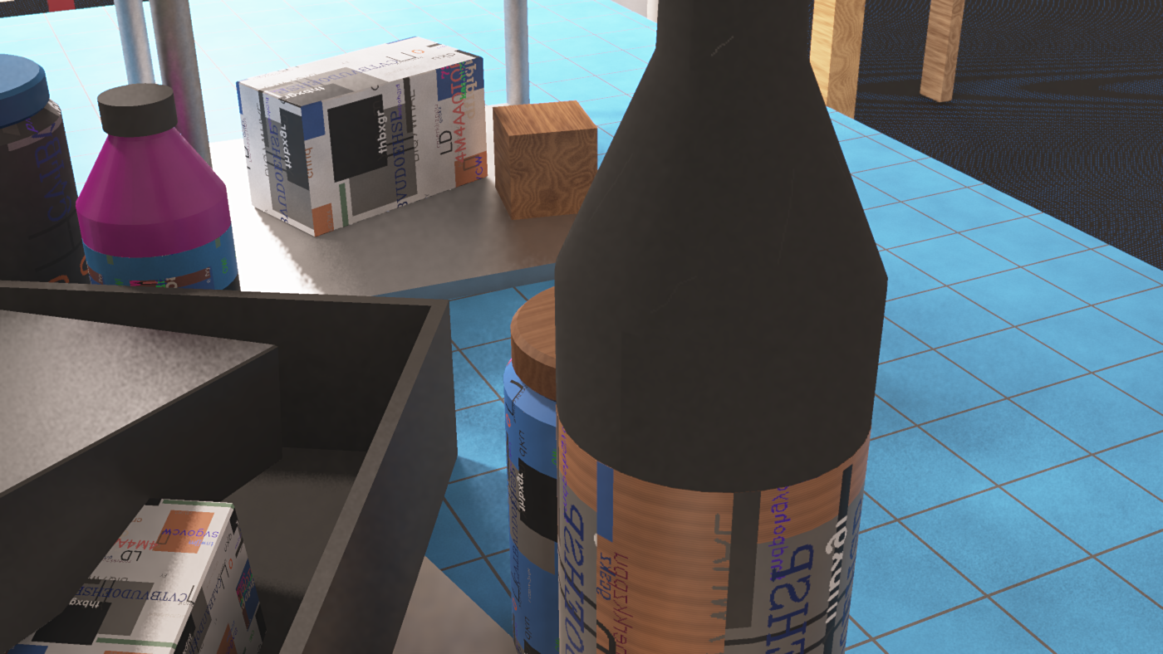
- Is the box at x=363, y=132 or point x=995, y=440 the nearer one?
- point x=995, y=440
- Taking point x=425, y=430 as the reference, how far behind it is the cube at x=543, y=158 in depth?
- about 10.1 inches
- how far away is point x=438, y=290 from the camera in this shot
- about 27.5 inches
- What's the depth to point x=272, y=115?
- about 29.0 inches
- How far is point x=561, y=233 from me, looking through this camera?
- about 29.6 inches
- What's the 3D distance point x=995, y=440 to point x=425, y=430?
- about 10.0 inches
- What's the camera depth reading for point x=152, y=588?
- about 14.6 inches
